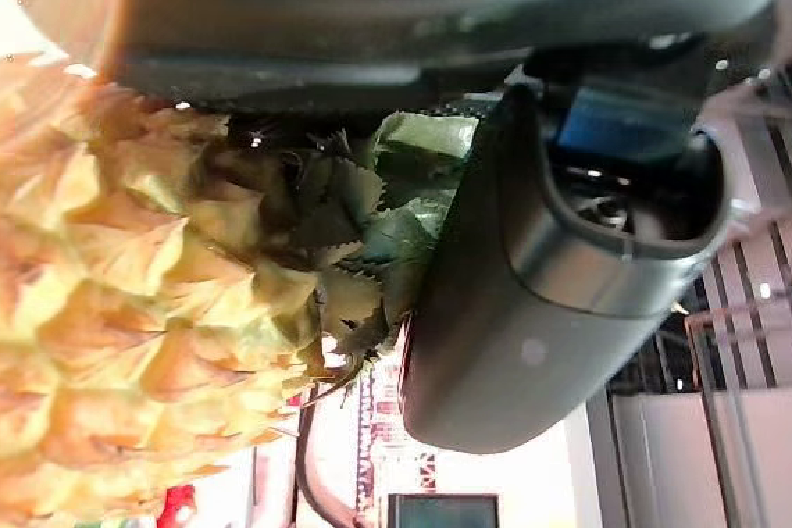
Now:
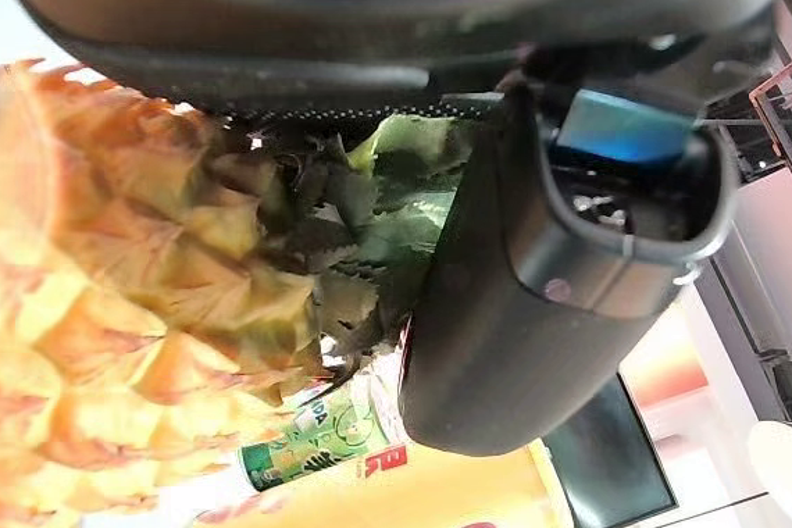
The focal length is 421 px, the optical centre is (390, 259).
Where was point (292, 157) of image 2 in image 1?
moved
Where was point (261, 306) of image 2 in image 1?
moved
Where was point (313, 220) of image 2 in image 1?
moved
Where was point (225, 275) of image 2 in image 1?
moved
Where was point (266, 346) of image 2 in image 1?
moved
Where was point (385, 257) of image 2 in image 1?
moved
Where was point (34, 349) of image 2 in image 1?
moved
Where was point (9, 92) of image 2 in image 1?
moved
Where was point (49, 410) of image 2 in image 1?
moved
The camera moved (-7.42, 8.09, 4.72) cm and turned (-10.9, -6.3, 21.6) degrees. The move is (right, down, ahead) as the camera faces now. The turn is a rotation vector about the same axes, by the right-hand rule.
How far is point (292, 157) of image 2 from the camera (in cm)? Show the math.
Match in image 1: it moved, so can't triangulate
Depth by eye ≈ 8.0 cm
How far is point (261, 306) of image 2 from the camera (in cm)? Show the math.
Match in image 1: it moved, so can't triangulate
Depth by eye ≈ 7.8 cm
